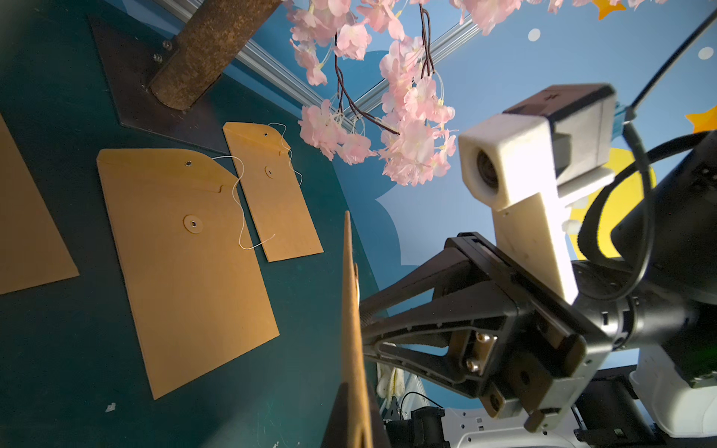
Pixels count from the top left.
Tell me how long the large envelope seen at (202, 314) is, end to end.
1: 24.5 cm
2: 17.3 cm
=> 1: 24.5 cm
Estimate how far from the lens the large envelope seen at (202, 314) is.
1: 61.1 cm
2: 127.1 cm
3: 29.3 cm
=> 3: 29.3 cm
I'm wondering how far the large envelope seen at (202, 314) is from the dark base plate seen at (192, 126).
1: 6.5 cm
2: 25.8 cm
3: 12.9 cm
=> 2: 25.8 cm
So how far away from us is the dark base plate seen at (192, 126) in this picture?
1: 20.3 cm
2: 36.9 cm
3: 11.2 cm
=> 2: 36.9 cm
